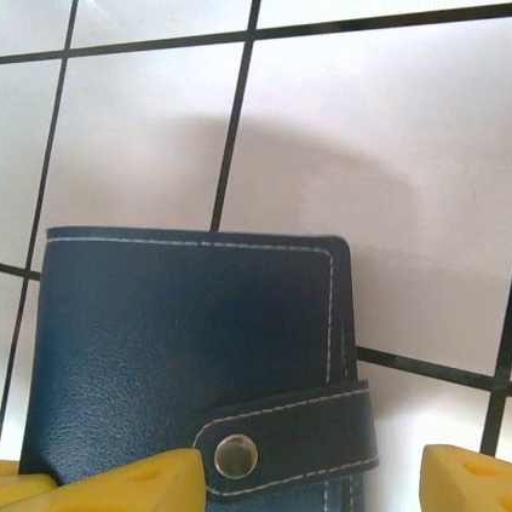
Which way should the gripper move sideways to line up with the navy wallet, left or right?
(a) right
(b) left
b
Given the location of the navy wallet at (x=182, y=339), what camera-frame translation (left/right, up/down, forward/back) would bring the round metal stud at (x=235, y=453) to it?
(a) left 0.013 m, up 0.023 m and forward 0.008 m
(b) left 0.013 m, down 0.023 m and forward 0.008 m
a
